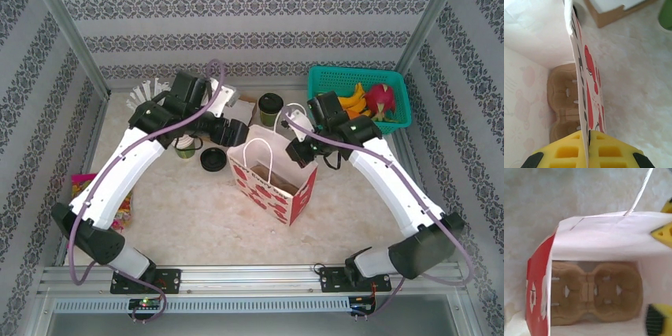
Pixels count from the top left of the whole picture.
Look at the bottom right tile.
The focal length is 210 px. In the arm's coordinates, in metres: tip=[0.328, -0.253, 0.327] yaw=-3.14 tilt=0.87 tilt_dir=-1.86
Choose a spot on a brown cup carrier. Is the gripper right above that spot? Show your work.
Brown cup carrier: pixel (595, 290)
Spot straight below the gripper: (543, 313)
Gap right in the picture ≈ 0.132 m
Gap up in the picture ≈ 0.044 m
Picture right, in the arm's axes = (cos(yaw), sin(yaw)) = (cos(-3.14), sin(-3.14)) = (-1.000, -0.002)
Picture up, in the arm's axes = (-sin(yaw), cos(yaw)) = (0.002, -1.000)
Move = gap right × picture right + gap up × picture up = 0.132 × (-1.000, -0.002) + 0.044 × (0.002, -1.000) = (-0.132, -0.044) m
New position = tip + move = (0.328, -0.253) + (-0.132, -0.044) = (0.196, -0.297) m
Distance to move = √((-0.132)² + (-0.044)²) = 0.139 m
Lined up (within 0.02 m)? 0.139 ≥ 0.02, so no
